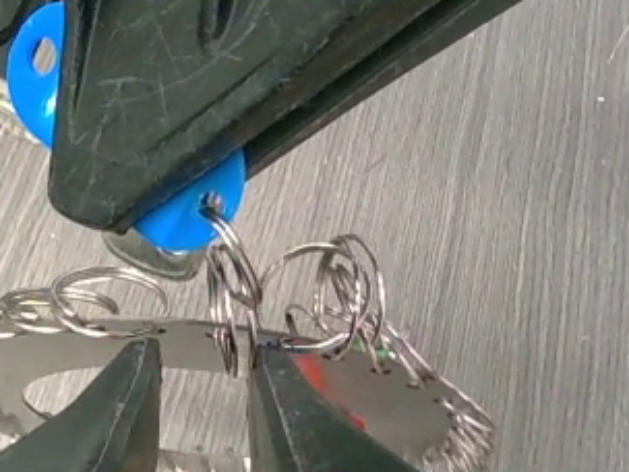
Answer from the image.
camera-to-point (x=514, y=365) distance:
37 cm
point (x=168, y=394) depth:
35 cm
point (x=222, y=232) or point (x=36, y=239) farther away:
point (x=36, y=239)
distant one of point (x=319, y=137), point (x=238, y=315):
point (x=319, y=137)
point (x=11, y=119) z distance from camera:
40 cm
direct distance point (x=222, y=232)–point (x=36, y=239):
28 cm
